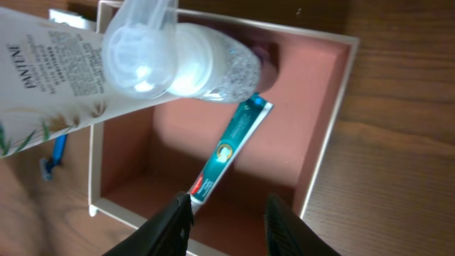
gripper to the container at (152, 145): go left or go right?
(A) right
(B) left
(B) left

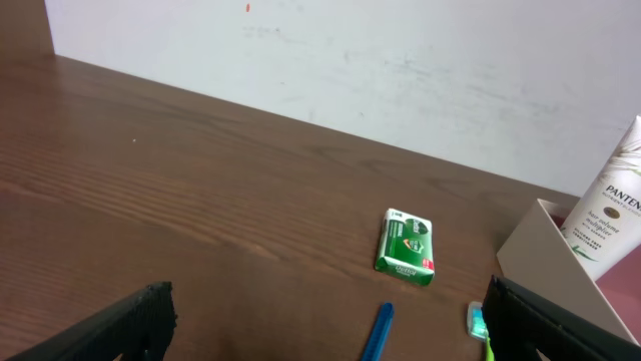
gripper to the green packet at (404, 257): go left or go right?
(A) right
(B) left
(A) right

